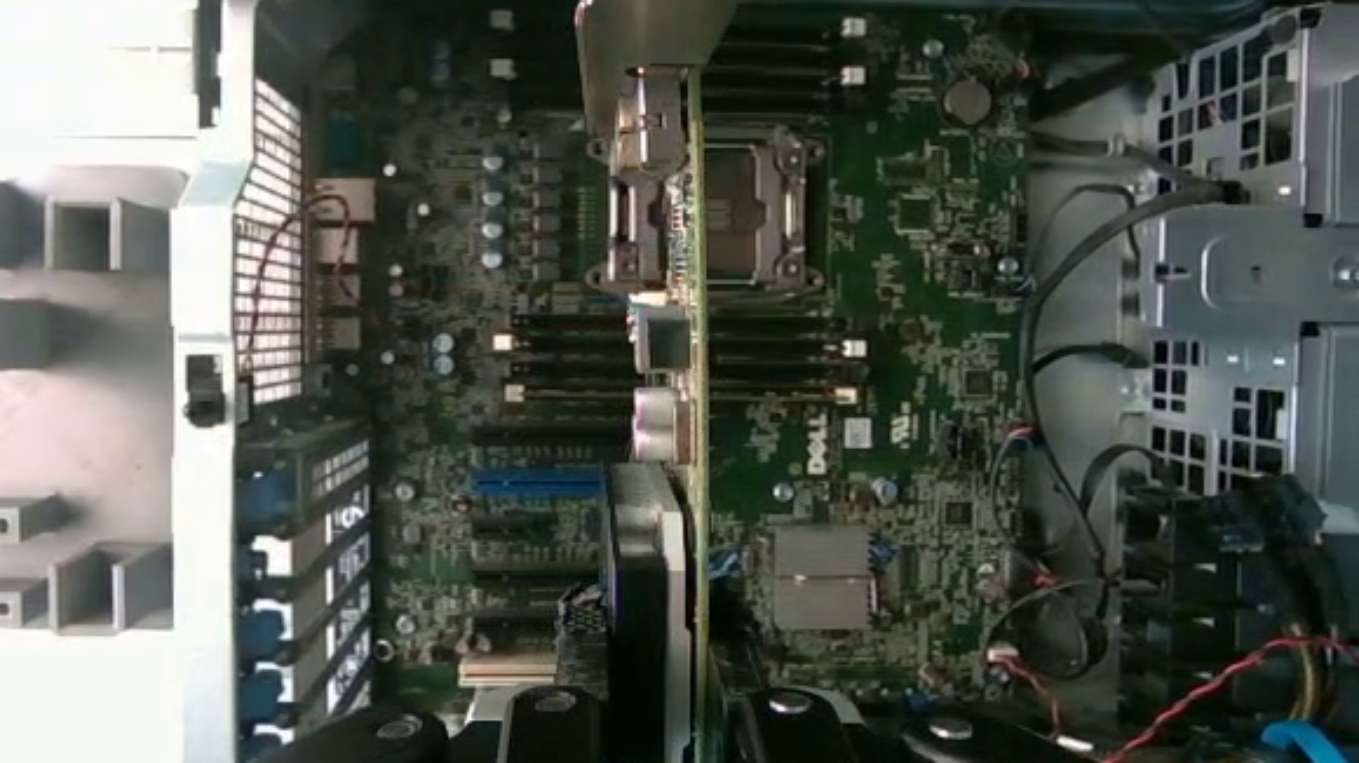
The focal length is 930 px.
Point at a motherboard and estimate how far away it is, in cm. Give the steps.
Position in the image: (820, 280)
Endpoints: (332, 359), (1012, 359)
Apparent size = 1012 - 332 = 680 px
Real size ≈ 29.5 cm
Depth = focal length * real size / apparent size = 930 * 29.5 / 680 = 40.3 cm
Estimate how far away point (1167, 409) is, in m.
0.407
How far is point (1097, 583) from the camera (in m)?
0.368
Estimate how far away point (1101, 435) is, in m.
0.424
